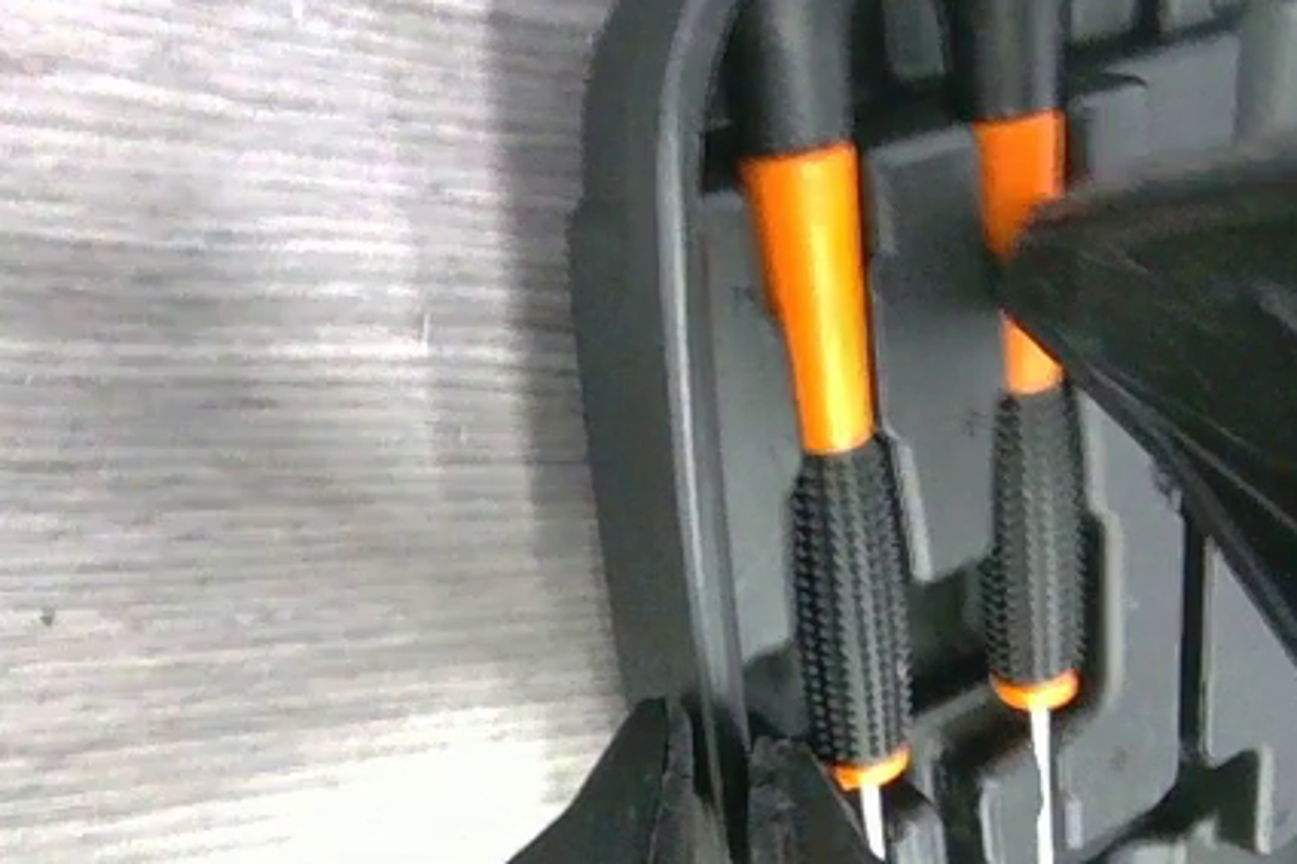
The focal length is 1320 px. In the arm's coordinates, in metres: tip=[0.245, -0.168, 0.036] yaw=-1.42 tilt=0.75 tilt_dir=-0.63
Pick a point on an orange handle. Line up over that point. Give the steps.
Orange handle: at (804, 184)
Where the gripper would land: (610, 676)
Offset right in the picture ≈ 0.008 m
Offset up in the picture ≈ 0.062 m
Picture right, in the arm's axes = (cos(yaw), sin(yaw)) = (cos(-1.42), sin(-1.42)) = (0.150, -0.989)
Picture up, in the arm's axes = (-sin(yaw), cos(yaw)) = (0.989, 0.150)
Move = offset right × picture right + offset up × picture up = 0.008 × (0.150, -0.989) + 0.062 × (0.989, 0.150) = (0.063, 0.001) m
Goal = tip + move = (0.245, -0.168) + (0.063, 0.001) = (0.308, -0.167) m
Length of the move = √(0.063² + 0.001²) = 0.063 m
Already lined up (within 0.02 m)? 0.063 ≥ 0.02, so no
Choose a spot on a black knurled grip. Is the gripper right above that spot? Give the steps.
Black knurled grip: at (846, 548)
Where the gripper would land: (610, 676)
Offset right in the picture ≈ 0.016 m
Offset up in the picture ≈ 0.023 m
Picture right, in the arm's axes = (cos(yaw), sin(yaw)) = (cos(-1.42), sin(-1.42)) = (0.150, -0.989)
Picture up, in the arm's axes = (-sin(yaw), cos(yaw)) = (0.989, 0.150)
Move = offset right × picture right + offset up × picture up = 0.016 × (0.150, -0.989) + 0.023 × (0.989, 0.150) = (0.025, -0.012) m
Goal = tip + move = (0.245, -0.168) + (0.025, -0.012) = (0.270, -0.180) m
Length of the move = √(0.025² + (-0.012)²) = 0.028 m
Lined up (within 0.02 m)? 0.028 ≥ 0.02, so no
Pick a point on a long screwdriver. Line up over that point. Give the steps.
Long screwdriver: at (794, 29)
Where the gripper would land: (610, 676)
Offset right in the picture ≈ 0.006 m
Offset up in the picture ≈ 0.077 m
Picture right, in the arm's axes = (cos(yaw), sin(yaw)) = (cos(-1.42), sin(-1.42)) = (0.150, -0.989)
Picture up, in the arm's axes = (-sin(yaw), cos(yaw)) = (0.989, 0.150)
Move = offset right × picture right + offset up × picture up = 0.006 × (0.150, -0.989) + 0.077 × (0.989, 0.150) = (0.077, 0.006) m
Goal = tip + move = (0.245, -0.168) + (0.077, 0.006) = (0.322, -0.162) m
Length of the move = √(0.077² + 0.006²) = 0.077 m
Already lined up (within 0.02 m)? 0.077 ≥ 0.02, so no
